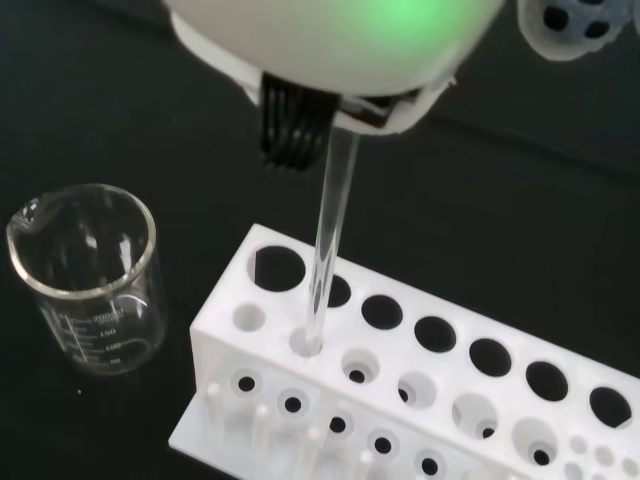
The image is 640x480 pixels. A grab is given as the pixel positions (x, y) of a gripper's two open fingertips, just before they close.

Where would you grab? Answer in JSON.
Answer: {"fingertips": [[4, 296], [176, 239]]}

